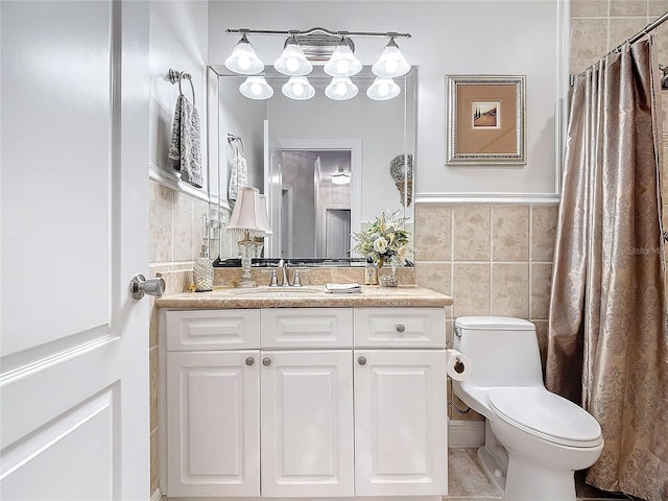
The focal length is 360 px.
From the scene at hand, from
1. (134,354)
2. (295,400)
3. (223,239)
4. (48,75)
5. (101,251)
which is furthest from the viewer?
(223,239)

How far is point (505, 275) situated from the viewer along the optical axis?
1.96 m

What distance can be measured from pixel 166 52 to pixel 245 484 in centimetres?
180

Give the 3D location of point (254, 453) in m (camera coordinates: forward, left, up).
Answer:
(1.41, 0.31, -0.79)

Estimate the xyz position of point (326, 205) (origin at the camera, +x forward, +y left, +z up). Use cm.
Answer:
(204, 4, 26)

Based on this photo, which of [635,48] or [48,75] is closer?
[48,75]

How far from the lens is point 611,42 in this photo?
1.96 m

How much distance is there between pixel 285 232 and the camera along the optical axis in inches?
80.3

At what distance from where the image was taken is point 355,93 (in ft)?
6.57

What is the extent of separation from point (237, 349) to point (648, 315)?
1.69 metres

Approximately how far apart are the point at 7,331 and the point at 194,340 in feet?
3.21

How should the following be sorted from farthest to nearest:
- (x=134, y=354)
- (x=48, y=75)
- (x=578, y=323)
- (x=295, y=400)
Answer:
1. (x=578, y=323)
2. (x=295, y=400)
3. (x=134, y=354)
4. (x=48, y=75)

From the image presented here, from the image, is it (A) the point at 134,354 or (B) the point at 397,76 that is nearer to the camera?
(A) the point at 134,354

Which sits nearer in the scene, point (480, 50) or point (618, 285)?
point (618, 285)

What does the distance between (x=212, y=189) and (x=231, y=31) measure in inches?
33.2

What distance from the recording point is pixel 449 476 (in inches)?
67.3

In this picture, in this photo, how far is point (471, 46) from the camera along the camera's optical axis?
198 cm

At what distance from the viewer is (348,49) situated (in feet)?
6.22

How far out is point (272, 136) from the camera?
6.72ft

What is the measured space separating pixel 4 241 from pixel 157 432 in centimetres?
123

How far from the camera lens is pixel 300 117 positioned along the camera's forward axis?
203cm

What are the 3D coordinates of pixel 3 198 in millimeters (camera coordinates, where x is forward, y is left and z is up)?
(472, 433, 68)

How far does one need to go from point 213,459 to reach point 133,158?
1.20 meters
